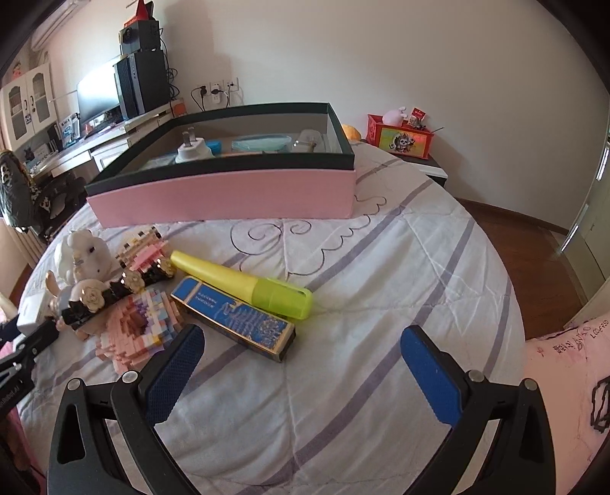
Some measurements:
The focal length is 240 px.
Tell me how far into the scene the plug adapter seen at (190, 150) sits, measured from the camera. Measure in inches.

7 in

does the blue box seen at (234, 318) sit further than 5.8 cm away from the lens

yes

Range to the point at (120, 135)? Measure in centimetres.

71 cm

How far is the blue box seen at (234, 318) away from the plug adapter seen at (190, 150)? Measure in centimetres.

16 cm

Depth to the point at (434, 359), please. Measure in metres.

0.07 m

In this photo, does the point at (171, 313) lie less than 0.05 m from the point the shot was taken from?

no

